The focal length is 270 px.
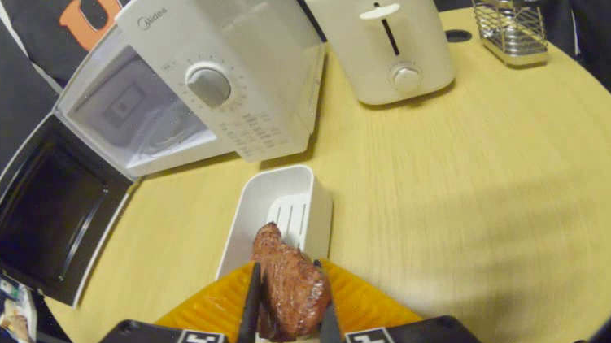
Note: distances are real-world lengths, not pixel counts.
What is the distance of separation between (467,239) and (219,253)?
0.764 ft

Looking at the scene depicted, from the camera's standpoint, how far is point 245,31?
198mm

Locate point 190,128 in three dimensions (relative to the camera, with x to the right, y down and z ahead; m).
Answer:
(-0.192, -0.081, 0.400)

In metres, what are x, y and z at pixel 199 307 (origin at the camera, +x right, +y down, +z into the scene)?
(-0.043, 0.067, 0.091)

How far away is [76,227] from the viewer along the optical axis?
324 millimetres

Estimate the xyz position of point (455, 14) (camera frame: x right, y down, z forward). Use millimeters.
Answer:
(322, -356, 371)

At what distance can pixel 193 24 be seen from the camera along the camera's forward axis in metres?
0.164

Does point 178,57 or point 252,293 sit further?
point 178,57

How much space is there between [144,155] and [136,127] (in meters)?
0.072

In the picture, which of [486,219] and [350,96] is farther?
[350,96]

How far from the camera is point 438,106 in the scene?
0.258 m

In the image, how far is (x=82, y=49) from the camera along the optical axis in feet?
1.888

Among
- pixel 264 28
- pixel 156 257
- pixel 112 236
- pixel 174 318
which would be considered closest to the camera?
pixel 174 318

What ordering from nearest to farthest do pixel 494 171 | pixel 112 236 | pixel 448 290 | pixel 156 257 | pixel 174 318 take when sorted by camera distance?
pixel 174 318, pixel 448 290, pixel 494 171, pixel 156 257, pixel 112 236

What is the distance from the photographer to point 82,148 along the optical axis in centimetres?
34.1

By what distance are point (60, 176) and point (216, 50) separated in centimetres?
39.5

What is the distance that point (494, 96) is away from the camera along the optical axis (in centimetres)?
22.6

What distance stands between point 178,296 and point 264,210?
15.1 centimetres

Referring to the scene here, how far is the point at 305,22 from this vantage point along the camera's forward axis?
0.369m

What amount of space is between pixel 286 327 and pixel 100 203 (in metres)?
0.458

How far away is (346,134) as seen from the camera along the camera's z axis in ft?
0.968

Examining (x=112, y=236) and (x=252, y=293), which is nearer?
(x=252, y=293)

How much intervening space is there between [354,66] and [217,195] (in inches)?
9.65
